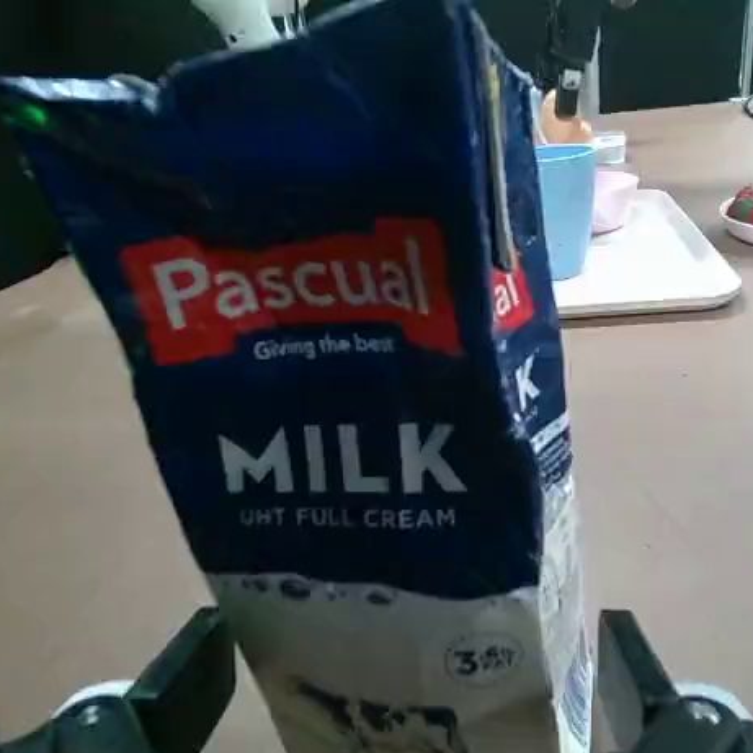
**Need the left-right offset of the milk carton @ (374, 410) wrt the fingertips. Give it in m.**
left: 0.004 meters

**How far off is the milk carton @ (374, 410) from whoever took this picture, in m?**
approximately 0.101 meters

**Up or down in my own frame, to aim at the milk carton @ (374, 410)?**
up

